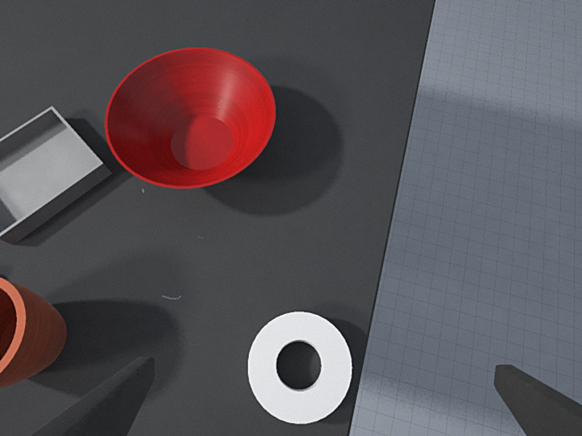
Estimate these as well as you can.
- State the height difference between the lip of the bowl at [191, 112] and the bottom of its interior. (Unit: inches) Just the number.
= 1.6
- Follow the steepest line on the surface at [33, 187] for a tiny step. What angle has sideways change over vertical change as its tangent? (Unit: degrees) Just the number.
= 90
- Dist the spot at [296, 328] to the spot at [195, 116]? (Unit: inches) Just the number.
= 8.0
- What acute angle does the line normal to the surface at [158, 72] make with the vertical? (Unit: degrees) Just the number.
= 52
